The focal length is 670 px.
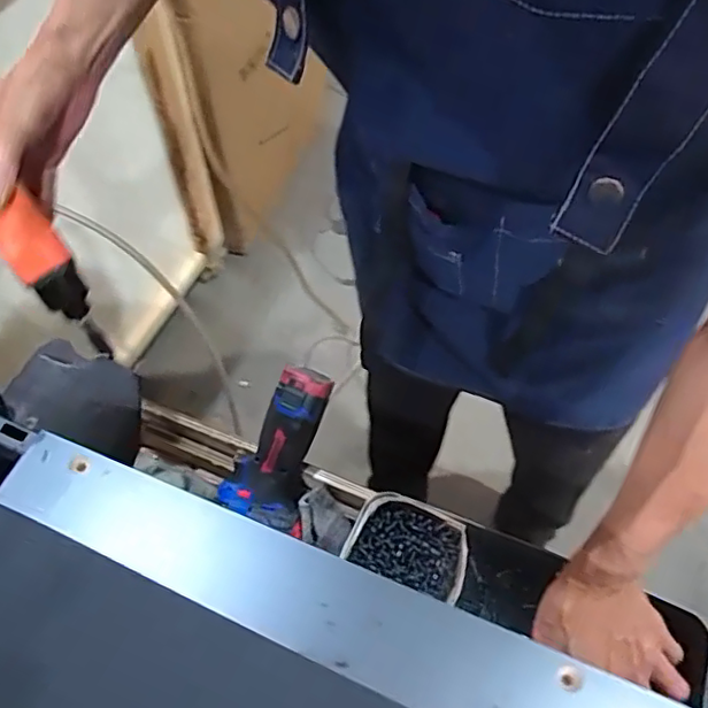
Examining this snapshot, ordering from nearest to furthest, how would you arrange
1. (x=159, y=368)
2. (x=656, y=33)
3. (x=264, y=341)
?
1. (x=656, y=33)
2. (x=159, y=368)
3. (x=264, y=341)

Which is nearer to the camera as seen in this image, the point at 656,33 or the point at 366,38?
the point at 656,33

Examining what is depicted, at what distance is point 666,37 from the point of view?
0.756ft

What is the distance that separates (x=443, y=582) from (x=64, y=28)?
548 millimetres

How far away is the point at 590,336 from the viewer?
0.58 meters

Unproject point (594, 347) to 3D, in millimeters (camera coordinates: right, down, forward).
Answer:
(213, -4, 596)

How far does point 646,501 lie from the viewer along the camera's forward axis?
43.9 centimetres

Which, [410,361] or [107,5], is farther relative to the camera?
[410,361]

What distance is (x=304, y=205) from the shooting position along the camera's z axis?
163.6 centimetres

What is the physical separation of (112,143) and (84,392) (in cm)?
71.3

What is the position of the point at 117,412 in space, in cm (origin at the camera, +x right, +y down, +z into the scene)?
(-16.4, 4.1, 45.6)

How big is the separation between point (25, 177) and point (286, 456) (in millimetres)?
335

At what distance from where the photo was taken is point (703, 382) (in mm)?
396

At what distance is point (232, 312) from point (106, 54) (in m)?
1.02

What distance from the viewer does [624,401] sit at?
2.283 feet

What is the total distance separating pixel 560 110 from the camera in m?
0.30

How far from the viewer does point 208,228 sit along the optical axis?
146.9 cm

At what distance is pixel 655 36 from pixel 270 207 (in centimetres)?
139.3

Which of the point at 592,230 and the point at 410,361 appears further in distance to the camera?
the point at 410,361

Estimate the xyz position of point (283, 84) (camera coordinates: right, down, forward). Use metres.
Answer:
(-0.152, -0.569, 1.447)

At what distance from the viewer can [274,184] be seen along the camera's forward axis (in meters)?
1.57

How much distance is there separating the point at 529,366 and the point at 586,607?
21.9 cm

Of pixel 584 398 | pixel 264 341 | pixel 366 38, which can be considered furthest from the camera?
pixel 264 341
